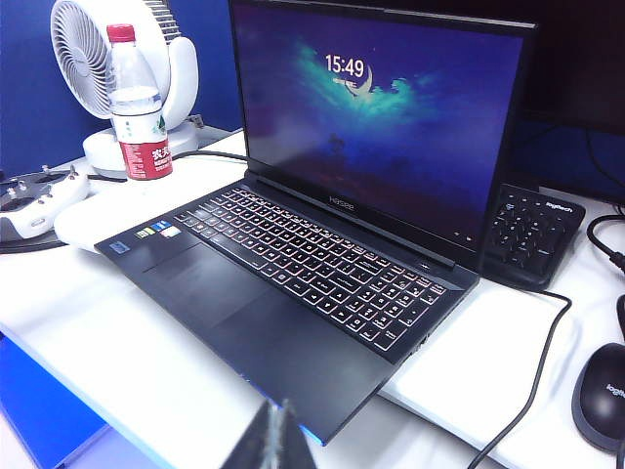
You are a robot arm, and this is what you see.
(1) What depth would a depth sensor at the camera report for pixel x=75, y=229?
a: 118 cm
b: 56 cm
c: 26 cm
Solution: b
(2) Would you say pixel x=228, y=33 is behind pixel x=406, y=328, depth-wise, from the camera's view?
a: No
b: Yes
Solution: b
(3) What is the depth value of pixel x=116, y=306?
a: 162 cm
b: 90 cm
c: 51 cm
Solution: c
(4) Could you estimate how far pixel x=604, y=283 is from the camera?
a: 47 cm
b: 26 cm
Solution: a
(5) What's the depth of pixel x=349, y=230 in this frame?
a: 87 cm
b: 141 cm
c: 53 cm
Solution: c
